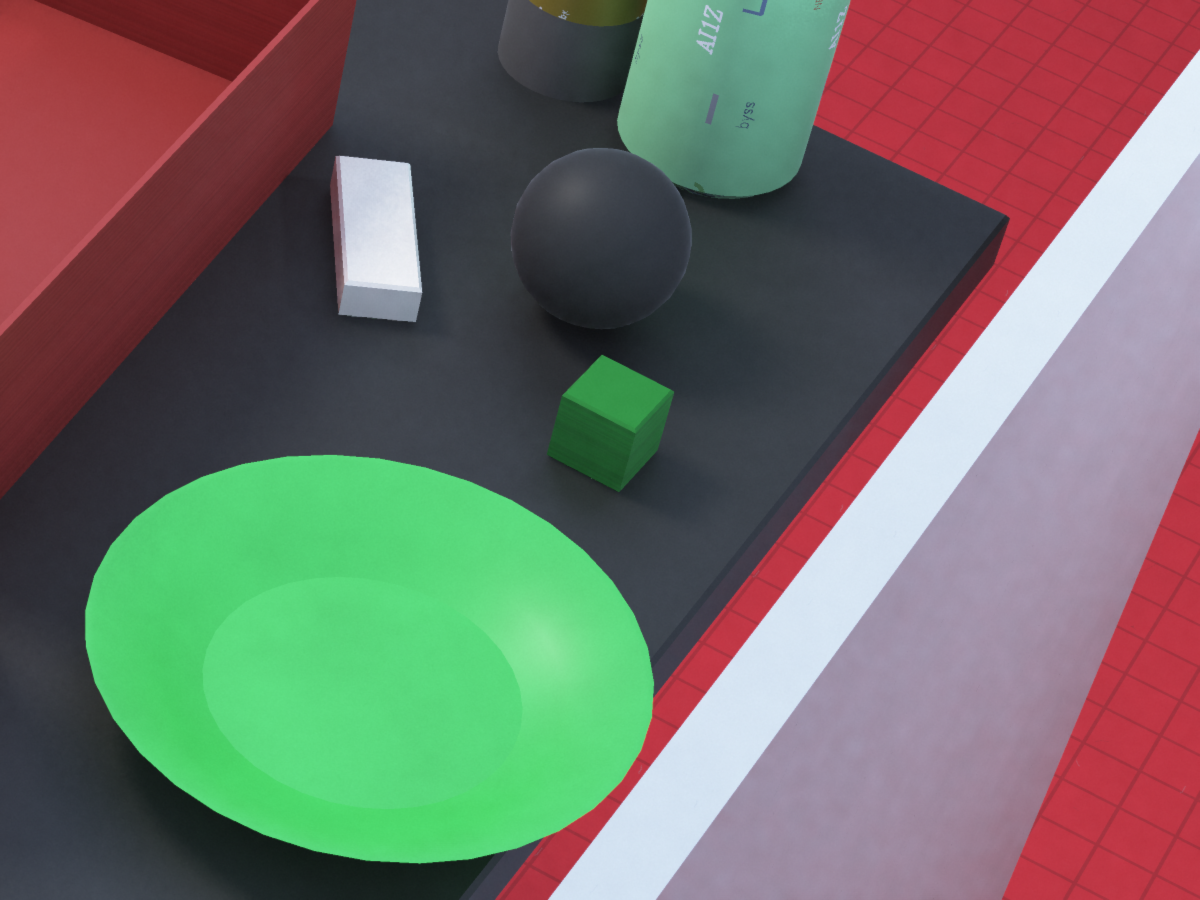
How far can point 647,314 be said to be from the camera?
1.35m

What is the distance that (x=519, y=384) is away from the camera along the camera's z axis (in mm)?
1331

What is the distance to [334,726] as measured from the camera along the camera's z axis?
1.17m

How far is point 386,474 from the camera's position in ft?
4.07

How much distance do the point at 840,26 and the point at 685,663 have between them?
3.352ft

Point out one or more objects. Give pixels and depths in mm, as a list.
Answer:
- ball [601, 238]: 1317 mm
- block [610, 423]: 1277 mm

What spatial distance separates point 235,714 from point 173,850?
63 millimetres

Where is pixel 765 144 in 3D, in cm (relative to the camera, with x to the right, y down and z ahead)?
(6.9, -12.7, 143.0)

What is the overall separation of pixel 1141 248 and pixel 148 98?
520mm

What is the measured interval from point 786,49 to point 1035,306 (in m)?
0.43

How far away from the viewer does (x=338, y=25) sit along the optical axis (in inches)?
54.50

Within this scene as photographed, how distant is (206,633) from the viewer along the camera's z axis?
1185mm

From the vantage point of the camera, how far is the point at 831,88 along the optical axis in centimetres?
297.1

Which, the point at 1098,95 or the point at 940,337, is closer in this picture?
the point at 940,337

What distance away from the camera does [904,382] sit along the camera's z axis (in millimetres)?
2678

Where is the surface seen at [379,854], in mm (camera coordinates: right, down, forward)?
(-71, 129, 1098)

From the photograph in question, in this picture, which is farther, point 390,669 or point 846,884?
point 390,669

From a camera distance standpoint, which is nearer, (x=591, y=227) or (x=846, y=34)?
(x=591, y=227)
